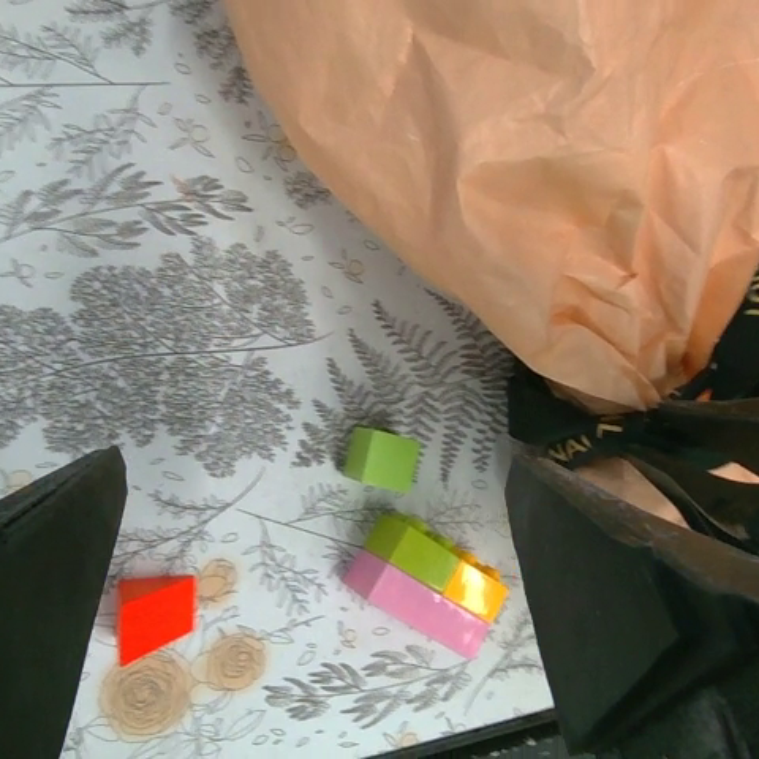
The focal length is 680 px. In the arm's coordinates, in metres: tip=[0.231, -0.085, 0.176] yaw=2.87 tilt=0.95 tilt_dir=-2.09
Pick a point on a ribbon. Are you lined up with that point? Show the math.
Ribbon: pixel (758, 364)
Spot straight below the gripper: (197, 438)
Gap right in the picture ~ 0.247 m
Gap up in the picture ~ 0.035 m
Picture right, in the arm's axes = (cos(yaw), sin(yaw)) = (cos(2.87), sin(2.87)) = (-0.963, 0.268)
Picture up, in the arm's axes = (-sin(yaw), cos(yaw)) = (-0.268, -0.963)
Move = gap right * picture right + gap up * picture up = 0.247 * (-0.963, 0.268) + 0.035 * (-0.268, -0.963) = (-0.247, 0.032) m
New position = tip + move = (0.231, -0.085) + (-0.247, 0.032) = (-0.016, -0.053) m
Length of the move = sqrt((-0.247)**2 + 0.032**2) = 0.249 m
Lined up (within 0.02 m)? 0.249 >= 0.02, so no
